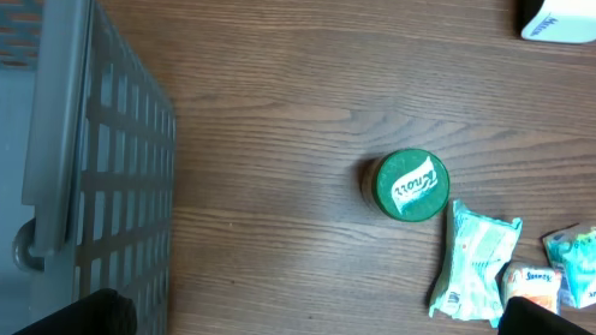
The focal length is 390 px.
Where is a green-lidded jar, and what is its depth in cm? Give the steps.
Location: (405, 181)
Edge pixels: (405, 149), (405, 221)
Span in the image = 221 - 149 = 72 px
Actual span: about 6.2 cm
Distance = focal length * actual span / span in the image = 390 * 6.2 / 72 = 33.6 cm
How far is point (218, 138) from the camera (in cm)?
42.2
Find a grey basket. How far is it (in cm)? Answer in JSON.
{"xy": [51, 118], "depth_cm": 14.8}
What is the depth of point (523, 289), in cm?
39.6
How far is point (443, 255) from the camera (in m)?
0.423
